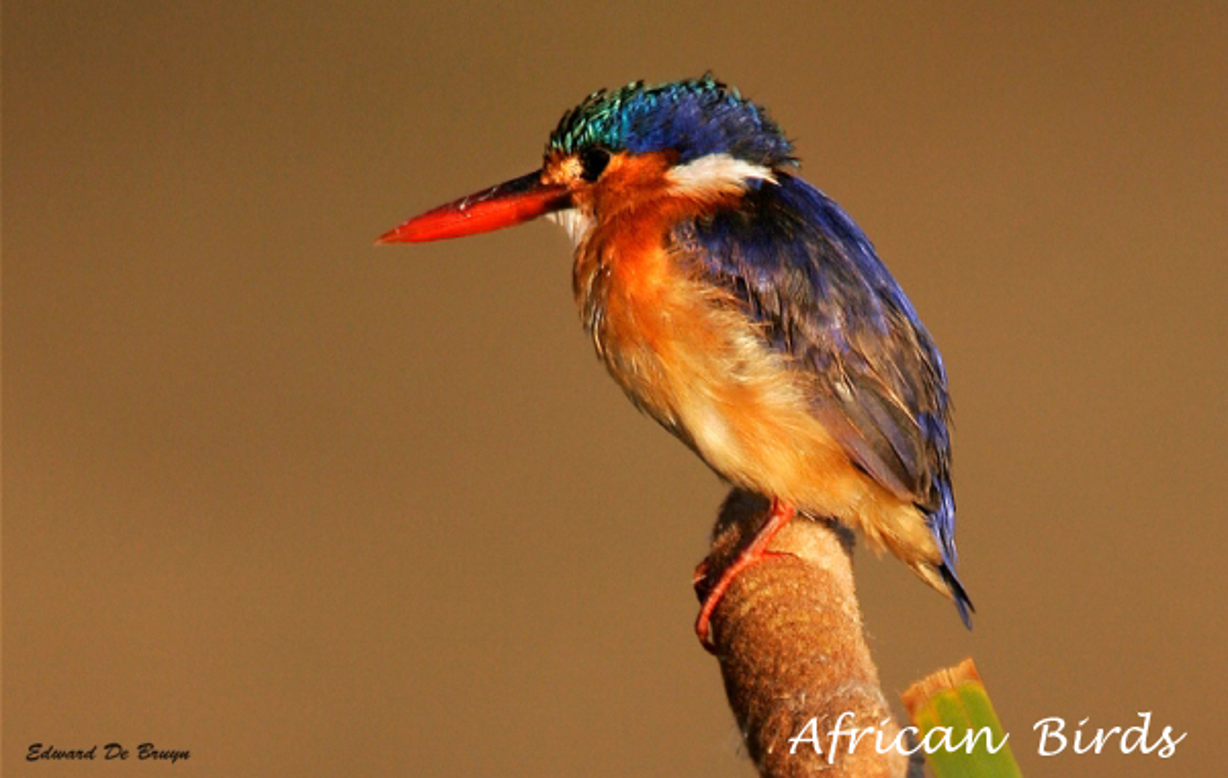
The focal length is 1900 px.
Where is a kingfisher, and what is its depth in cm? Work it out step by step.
Pixel: (743, 316)
Endpoints: (563, 115), (969, 623)
Size in the image = sqrt((969 - 563)**2 + (623 - 115)**2) = 650 px
True size ~ 10.0 cm
Distance from the camera = focal length * true size / size in the image = 1900 * 10.0 / 650 = 29.2 cm
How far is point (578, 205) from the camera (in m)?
0.310
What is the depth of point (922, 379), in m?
0.297
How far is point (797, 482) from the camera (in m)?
0.293
